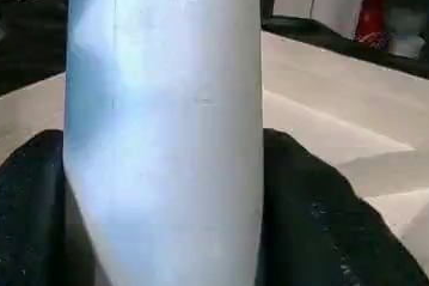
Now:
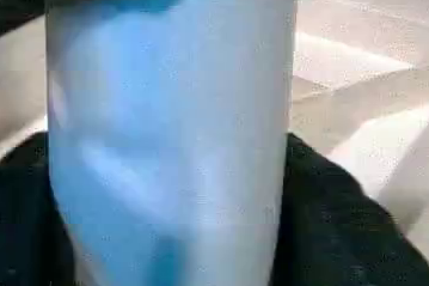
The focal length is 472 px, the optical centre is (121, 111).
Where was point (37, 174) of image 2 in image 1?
on the gripper
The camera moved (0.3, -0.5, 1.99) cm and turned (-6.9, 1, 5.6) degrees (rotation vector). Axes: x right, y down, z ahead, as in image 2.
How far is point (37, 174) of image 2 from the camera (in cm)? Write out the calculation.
Same point in image 1: it moves with the camera, so can't triangulate
Depth by eye: about 8.5 cm
